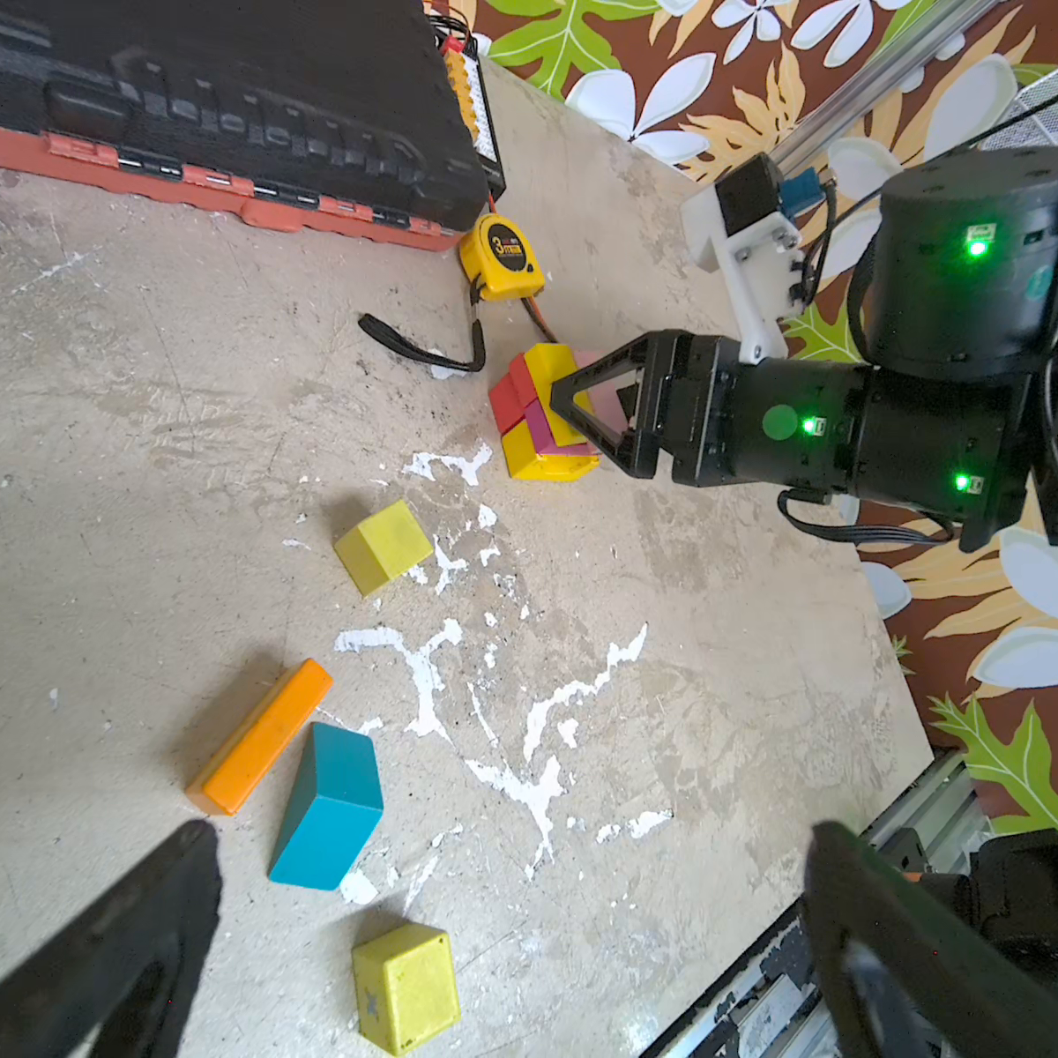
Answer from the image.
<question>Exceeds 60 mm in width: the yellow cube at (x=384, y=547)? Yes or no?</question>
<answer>no</answer>
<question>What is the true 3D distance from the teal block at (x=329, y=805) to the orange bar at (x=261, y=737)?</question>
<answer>37 mm</answer>
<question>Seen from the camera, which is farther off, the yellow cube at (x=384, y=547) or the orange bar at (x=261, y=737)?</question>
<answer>the yellow cube</answer>
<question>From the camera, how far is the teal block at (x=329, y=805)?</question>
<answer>230 mm</answer>
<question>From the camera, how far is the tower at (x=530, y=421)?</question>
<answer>369 mm</answer>
